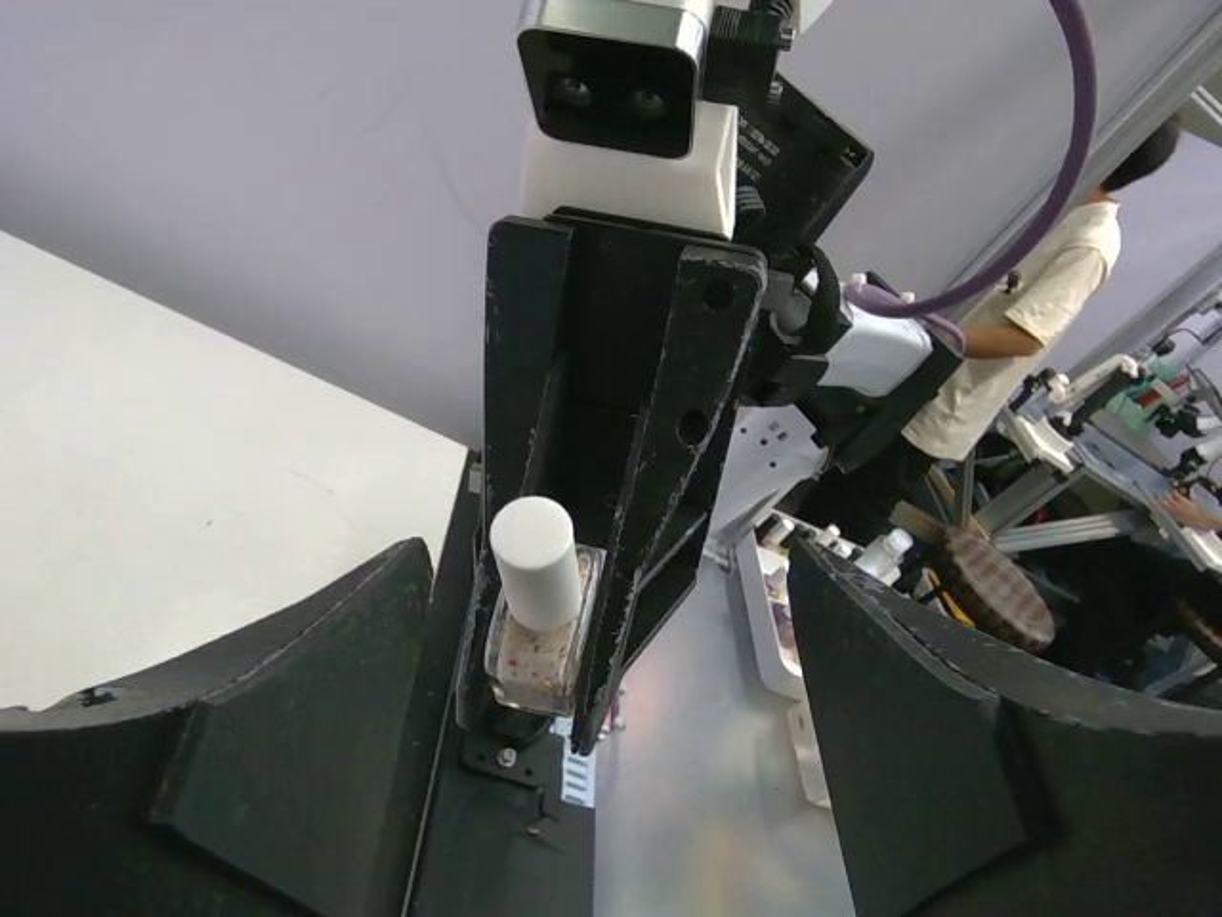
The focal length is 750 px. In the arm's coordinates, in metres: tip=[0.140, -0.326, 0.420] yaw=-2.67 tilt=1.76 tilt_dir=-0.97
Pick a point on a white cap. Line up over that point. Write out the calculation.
White cap: pixel (531, 543)
Going straight down, the gripper lands at: (548, 625)
Error right in the image ≈ -0.015 m
Error up in the image ≈ -0.003 m
Image right, in the arm's axes = (cos(yaw), sin(yaw)) = (cos(-2.67), sin(-2.67)) = (-0.891, -0.454)
Image up, in the arm's axes = (-sin(yaw), cos(yaw)) = (0.454, -0.891)
Move = error right × image right + error up × image up = -0.015 × (-0.891, -0.454) + (-0.003) × (0.454, -0.891) = (0.012, 0.009) m
New position = tip + move = (0.140, -0.326) + (0.012, 0.009) = (0.152, -0.317) m
Distance to move = √(0.012² + 0.009²) = 0.015 m
Lined up to begin with (within 0.02 m)? 0.015 < 0.02, so yes
